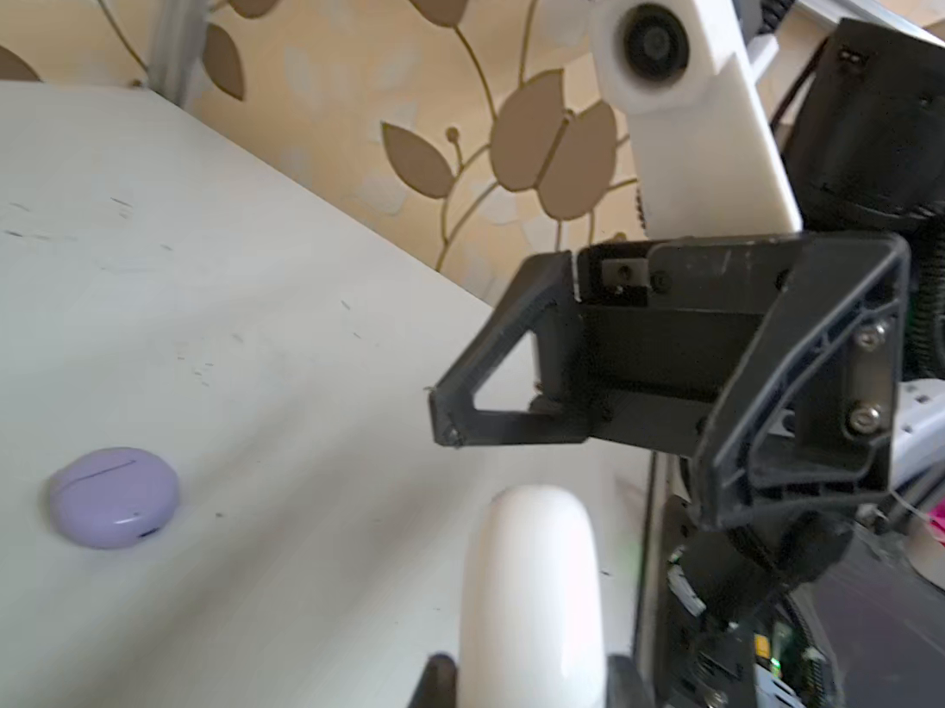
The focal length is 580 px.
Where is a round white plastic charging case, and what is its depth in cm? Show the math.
Location: (534, 649)
Edges: (456, 671), (606, 676)
Size in pixels = √((606 − 456)² + (676 − 671)²) = 150 px
True size ≈ 2.0 cm
Distance = focal length × true size / size in pixels = 580 × 2.0 / 150 = 7.7 cm
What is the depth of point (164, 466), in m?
0.287
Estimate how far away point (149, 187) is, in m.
0.523
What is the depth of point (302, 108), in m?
0.729
